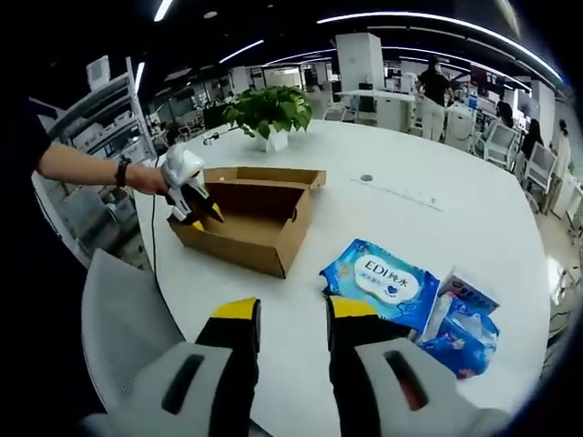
Which is the far one, the spot at pixel (168, 108) or the spot at pixel (413, 261)?
It's the spot at pixel (168, 108).
I'd like the distance from the camera to the spot at pixel (383, 275).
Maybe 25.6 cm.
What is the depth value of the spot at pixel (288, 167)?
Approximately 66.4 cm.
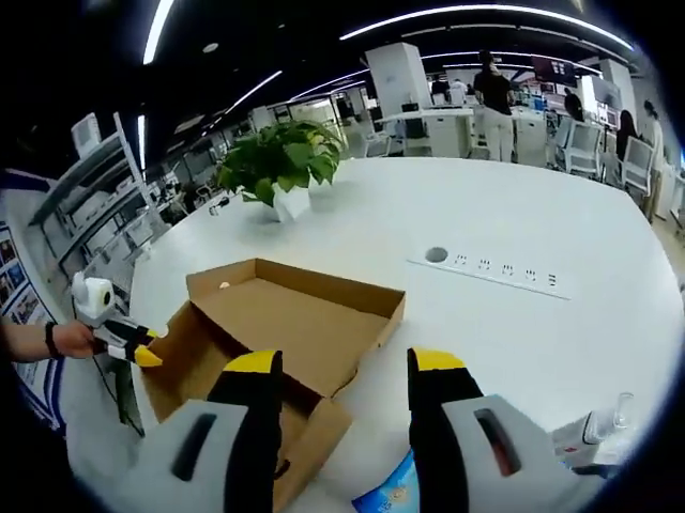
Which is the far one, the spot at pixel (270, 105) or the spot at pixel (518, 260)?
It's the spot at pixel (270, 105).
I'd like the distance from the camera to the spot at pixel (482, 98).
Maybe 159.5 cm.
What is the depth value of the spot at pixel (485, 176)?
Approximately 55.6 cm.
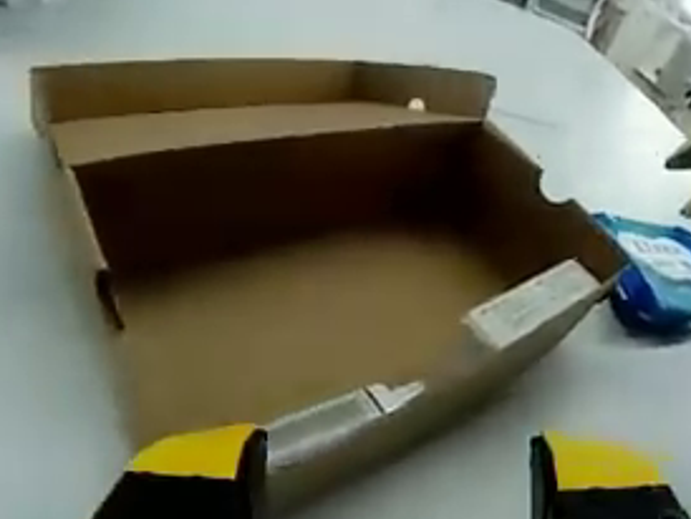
Which is the far one, the spot at pixel (427, 462) or the spot at pixel (59, 386)?
It's the spot at pixel (427, 462).
I'd like the distance from the camera to the spot at pixel (548, 36).
Maybe 102.6 cm.
What is the depth value of the spot at pixel (556, 41)?
Approximately 101.8 cm.
